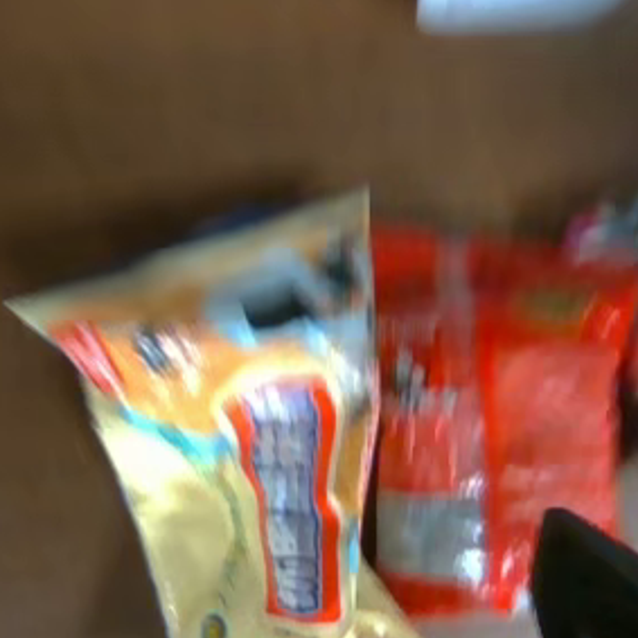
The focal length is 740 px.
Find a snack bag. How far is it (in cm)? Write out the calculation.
Pixel: (503, 316)
Endpoints: (507, 244), (507, 614)
Span in the image = 614 - 244 = 370 px
True span: about 14.4 cm
Distance from the camera = focal length * true span / span in the image = 740 * 14.4 / 370 = 28.8 cm
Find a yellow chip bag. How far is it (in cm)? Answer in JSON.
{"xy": [217, 339], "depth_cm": 25.1}
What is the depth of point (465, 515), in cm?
27.1
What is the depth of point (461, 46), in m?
0.32
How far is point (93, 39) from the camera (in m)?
0.31
